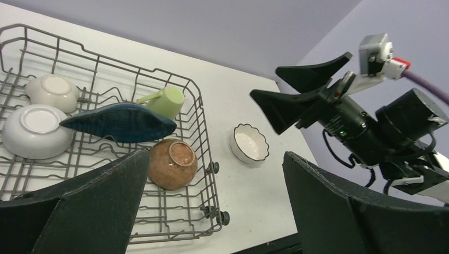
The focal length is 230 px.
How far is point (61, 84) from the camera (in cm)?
49.1
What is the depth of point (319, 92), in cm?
28.4
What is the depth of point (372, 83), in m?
0.28
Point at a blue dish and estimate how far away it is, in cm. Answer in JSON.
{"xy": [124, 121], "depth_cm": 47.2}
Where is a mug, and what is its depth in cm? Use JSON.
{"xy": [165, 102], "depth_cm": 55.8}
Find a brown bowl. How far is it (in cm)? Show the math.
Location: (173, 165)
Edge pixels: (171, 190), (175, 139)
Span in the image = √((175 − 171)² + (190 − 139)²) = 51 px
Physical span ≈ 11.7 cm
Distance from the camera = focal length × physical span ÷ span in the image = 230 × 11.7 ÷ 51 = 52.8 cm
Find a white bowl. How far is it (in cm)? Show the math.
Location: (36, 139)
Edge pixels: (37, 104), (37, 159)
Span in the image = 159 − 104 = 55 px
Physical span ≈ 10.2 cm
Distance from the camera = focal length × physical span ÷ span in the image = 230 × 10.2 ÷ 55 = 42.7 cm
